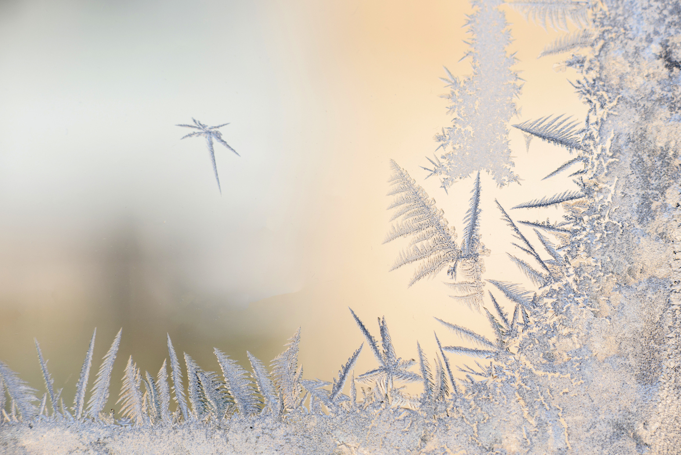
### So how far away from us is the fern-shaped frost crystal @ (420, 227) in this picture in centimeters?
6.8

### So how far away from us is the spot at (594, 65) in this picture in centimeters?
6.4

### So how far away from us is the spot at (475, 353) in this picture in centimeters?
6.6

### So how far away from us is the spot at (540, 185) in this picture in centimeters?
6.6

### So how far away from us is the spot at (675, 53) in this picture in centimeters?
6.1

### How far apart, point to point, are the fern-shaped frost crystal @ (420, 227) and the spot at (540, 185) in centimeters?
2.4

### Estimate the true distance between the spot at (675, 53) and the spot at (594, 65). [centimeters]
1.3

